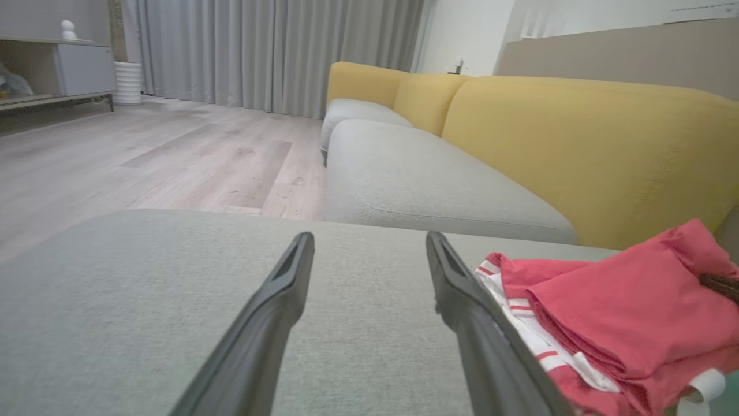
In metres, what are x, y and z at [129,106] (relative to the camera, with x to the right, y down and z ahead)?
(-2.141, -1.025, 2.437)

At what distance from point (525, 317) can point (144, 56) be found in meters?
4.105

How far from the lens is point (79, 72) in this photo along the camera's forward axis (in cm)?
177.6

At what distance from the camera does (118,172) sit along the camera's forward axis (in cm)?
124.0

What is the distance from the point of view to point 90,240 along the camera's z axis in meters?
0.280

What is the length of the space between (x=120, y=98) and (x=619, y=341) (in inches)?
133.50

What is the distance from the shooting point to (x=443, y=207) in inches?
22.82

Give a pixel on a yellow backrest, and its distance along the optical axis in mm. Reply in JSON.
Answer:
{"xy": [578, 133], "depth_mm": 733}

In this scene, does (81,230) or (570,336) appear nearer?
(570,336)

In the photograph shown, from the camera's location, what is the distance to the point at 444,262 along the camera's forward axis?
93 mm

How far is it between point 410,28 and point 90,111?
3182 mm

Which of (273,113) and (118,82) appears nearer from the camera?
(118,82)

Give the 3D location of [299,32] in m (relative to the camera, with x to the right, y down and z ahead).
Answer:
(-0.763, -2.067, 3.057)

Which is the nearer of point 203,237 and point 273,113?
point 203,237

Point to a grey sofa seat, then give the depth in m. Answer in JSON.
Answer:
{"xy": [416, 173], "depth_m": 0.692}

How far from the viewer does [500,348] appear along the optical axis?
0.216 ft

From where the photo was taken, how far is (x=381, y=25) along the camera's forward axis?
3.152 metres

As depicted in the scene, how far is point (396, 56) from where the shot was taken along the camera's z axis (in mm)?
3323

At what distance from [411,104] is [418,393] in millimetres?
2194
